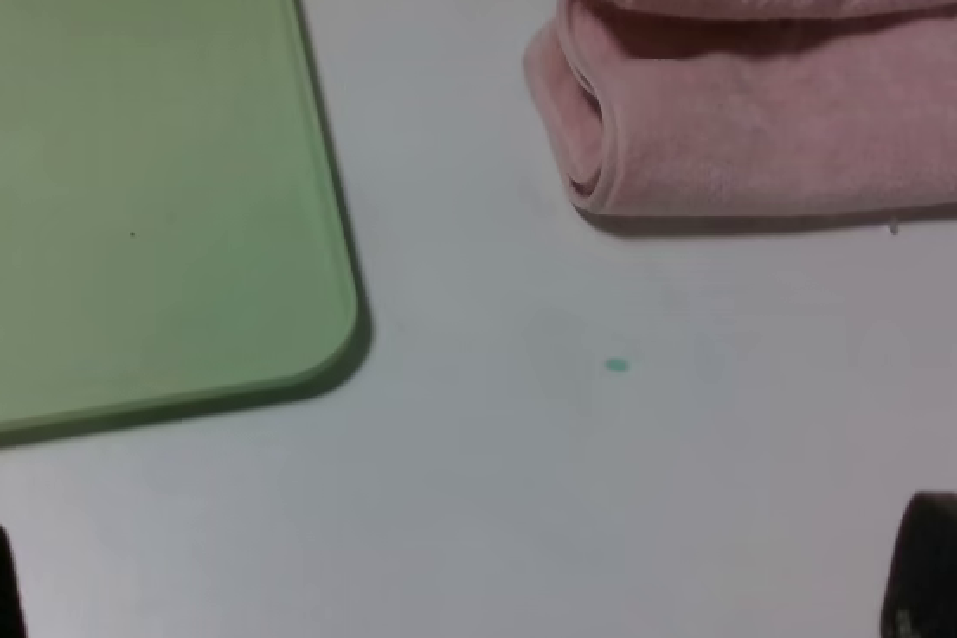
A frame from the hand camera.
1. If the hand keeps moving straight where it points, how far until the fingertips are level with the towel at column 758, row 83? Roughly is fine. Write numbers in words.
thirty centimetres
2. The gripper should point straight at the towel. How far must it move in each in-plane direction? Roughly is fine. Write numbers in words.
thirteen centimetres right / one centimetre up
